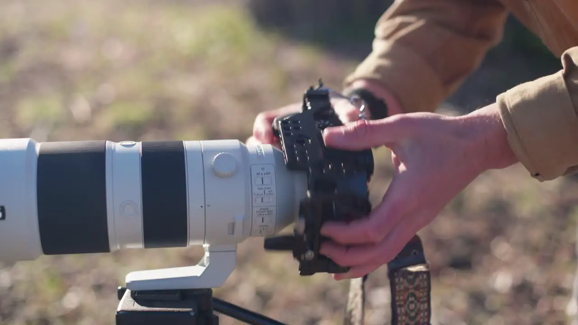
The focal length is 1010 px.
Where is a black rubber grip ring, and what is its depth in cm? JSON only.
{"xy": [72, 197], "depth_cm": 92.7}
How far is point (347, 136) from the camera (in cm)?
95.2
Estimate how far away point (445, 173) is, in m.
0.966
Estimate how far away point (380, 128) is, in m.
0.961
